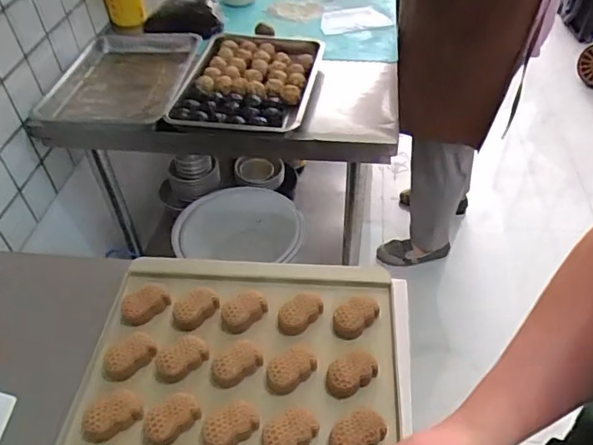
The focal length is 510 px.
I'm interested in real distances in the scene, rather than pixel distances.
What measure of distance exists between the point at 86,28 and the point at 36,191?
49.6 centimetres

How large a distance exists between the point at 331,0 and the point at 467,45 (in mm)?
413

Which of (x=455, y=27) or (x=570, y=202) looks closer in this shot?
(x=455, y=27)

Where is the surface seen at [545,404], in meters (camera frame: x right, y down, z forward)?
(0.195, 0.142, 0.396)

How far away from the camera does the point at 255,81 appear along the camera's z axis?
1115 mm

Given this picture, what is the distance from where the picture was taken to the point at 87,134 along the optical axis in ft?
3.478

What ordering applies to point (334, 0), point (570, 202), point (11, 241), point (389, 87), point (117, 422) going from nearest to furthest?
point (117, 422)
point (11, 241)
point (389, 87)
point (334, 0)
point (570, 202)

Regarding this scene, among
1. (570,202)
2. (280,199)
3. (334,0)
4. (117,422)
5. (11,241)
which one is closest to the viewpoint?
(117,422)

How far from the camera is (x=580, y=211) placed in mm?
2223

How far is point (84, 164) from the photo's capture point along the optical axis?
1347 millimetres

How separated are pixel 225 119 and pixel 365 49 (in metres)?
0.416

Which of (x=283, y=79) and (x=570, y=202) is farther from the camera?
(x=570, y=202)

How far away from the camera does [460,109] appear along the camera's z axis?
130.7cm

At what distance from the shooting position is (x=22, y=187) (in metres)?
1.117

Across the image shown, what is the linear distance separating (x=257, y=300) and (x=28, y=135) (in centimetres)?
74.4

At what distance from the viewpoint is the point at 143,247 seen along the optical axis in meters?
1.632

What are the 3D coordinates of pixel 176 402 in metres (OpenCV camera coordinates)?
(-0.143, 0.214, 0.610)

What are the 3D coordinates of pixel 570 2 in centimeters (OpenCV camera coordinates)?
(118.8, -95.7, 219.6)

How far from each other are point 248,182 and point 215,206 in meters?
0.174

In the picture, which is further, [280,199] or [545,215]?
[545,215]

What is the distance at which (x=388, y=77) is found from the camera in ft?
3.948

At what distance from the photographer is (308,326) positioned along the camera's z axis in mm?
720

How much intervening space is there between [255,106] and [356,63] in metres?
0.293
